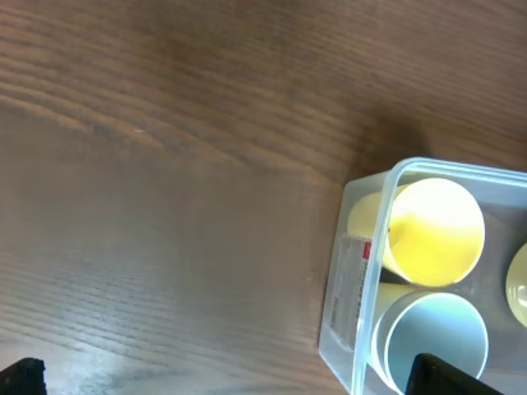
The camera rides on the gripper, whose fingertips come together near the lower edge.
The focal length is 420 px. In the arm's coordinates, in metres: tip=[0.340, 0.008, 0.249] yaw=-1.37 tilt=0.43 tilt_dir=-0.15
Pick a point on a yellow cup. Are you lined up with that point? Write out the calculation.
Yellow cup: at (433, 253)
Where the gripper would land: (168, 255)
Error right in the image ~ 0.195 m
Error up in the image ~ 0.006 m
Image right, in the arm's axes = (cos(yaw), sin(yaw)) = (cos(-1.37), sin(-1.37)) = (0.199, -0.980)
Image up, in the arm's axes = (-sin(yaw), cos(yaw)) = (0.980, 0.199)
Move = error right * image right + error up * image up = 0.195 * (0.199, -0.980) + 0.006 * (0.980, 0.199) = (0.045, -0.190) m
New position = tip + move = (0.340, 0.008) + (0.045, -0.190) = (0.385, -0.182) m
Distance to move = sqrt(0.045**2 + (-0.190)**2) = 0.195 m
Lined up (within 0.02 m)? 0.195 >= 0.02, so no
